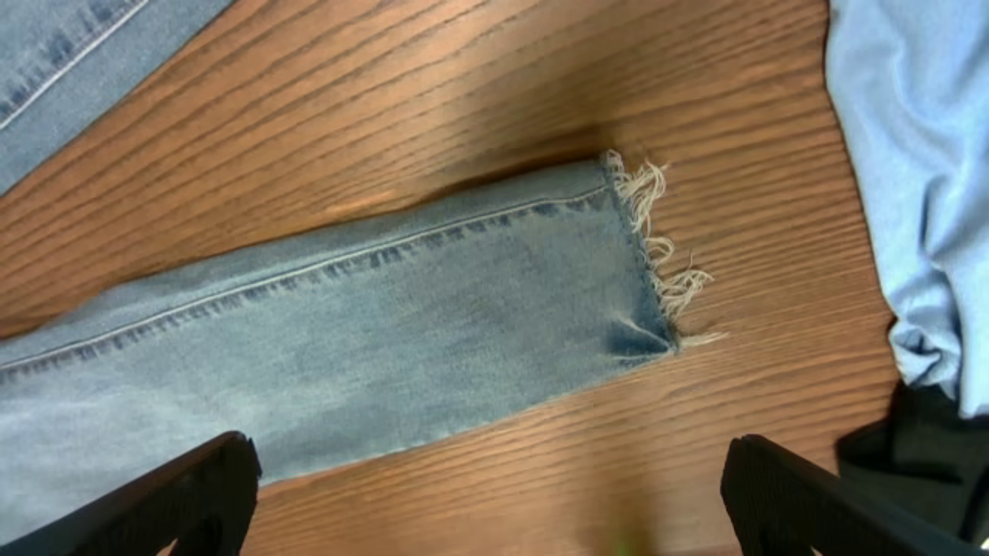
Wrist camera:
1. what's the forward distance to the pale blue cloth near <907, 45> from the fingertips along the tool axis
147 mm
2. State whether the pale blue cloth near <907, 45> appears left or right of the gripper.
Right
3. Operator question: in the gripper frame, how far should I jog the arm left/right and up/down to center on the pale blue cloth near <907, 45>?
165 mm to the right, 72 mm up
